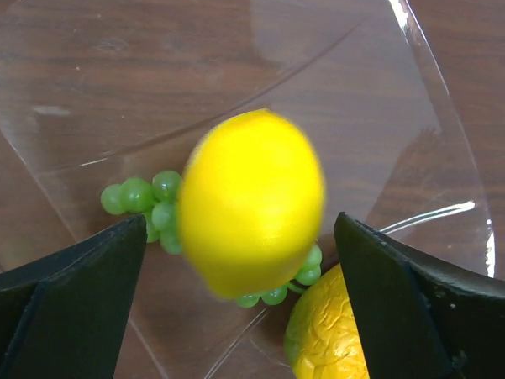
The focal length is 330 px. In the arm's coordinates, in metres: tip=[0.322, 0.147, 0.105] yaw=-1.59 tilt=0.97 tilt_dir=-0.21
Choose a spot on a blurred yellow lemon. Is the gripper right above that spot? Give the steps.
Blurred yellow lemon: pixel (249, 198)
Spot straight below the gripper: (239, 222)
Gap right in the image ≈ 0.001 m
Gap up in the image ≈ 0.010 m
Image right, in the arm's axes = (cos(yaw), sin(yaw)) = (cos(-1.59), sin(-1.59)) = (-0.019, -1.000)
Image up, in the arm's axes = (-sin(yaw), cos(yaw)) = (1.000, -0.019)
Move = gap right × image right + gap up × image up = 0.001 × (-0.019, -1.000) + 0.010 × (1.000, -0.019) = (0.010, -0.001) m
Target = tip + move = (0.322, 0.147) + (0.010, -0.001) = (0.332, 0.146) m
Distance to move = √(0.010² + (-0.001)²) = 0.010 m
Lined up (within 0.02 m)? 0.010 < 0.02, so yes
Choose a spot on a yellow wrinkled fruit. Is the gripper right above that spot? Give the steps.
Yellow wrinkled fruit: pixel (328, 337)
Spot straight below the gripper: (239, 222)
Gap right in the image ≈ 0.060 m
Gap up in the image ≈ -0.069 m
Image right, in the arm's axes = (cos(yaw), sin(yaw)) = (cos(-1.59), sin(-1.59)) = (-0.019, -1.000)
Image up, in the arm's axes = (-sin(yaw), cos(yaw)) = (1.000, -0.019)
Move = gap right × image right + gap up × image up = 0.060 × (-0.019, -1.000) + (-0.069) × (1.000, -0.019) = (-0.070, -0.059) m
Target = tip + move = (0.322, 0.147) + (-0.070, -0.059) = (0.252, 0.088) m
Distance to move = √((-0.070)² + (-0.059)²) = 0.092 m
Lined up (within 0.02 m)? 0.092 ≥ 0.02, so no
